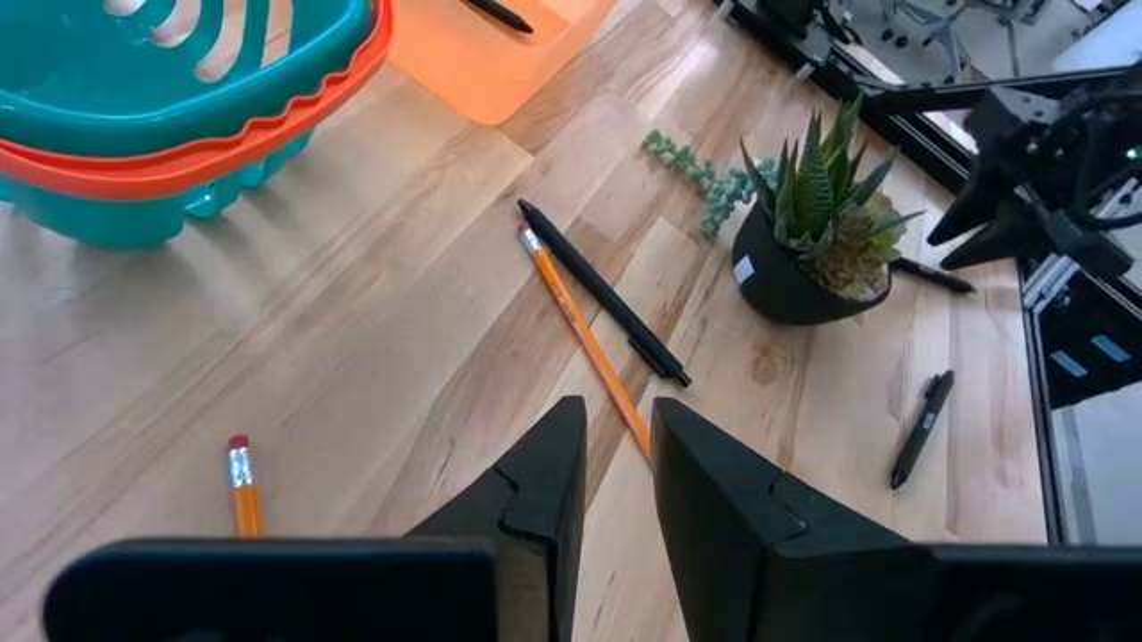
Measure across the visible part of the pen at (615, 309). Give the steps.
Actual size ≈ 14.6 cm
Opposite edges: (518, 204), (684, 385)
Size in pixels = √((684 − 518)² + (385 − 204)²) = 246 px
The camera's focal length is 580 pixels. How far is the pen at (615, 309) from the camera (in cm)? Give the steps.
Distance from the camera = focal length × actual size / size in pixels = 580 × 14.6 / 246 = 34.4 cm
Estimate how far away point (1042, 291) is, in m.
0.600
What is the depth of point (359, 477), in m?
0.239
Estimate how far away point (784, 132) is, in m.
0.550
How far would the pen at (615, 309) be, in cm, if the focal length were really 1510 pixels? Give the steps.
Distance from the camera = focal length × actual size / size in pixels = 1510 × 14.6 / 246 = 89.6 cm
